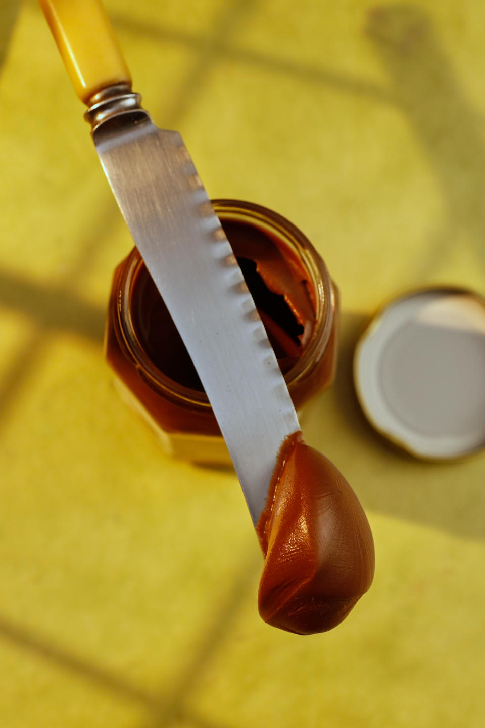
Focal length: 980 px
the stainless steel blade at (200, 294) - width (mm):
21
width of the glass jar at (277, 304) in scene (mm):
74
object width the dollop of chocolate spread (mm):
28
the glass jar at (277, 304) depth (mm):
298
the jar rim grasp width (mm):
64
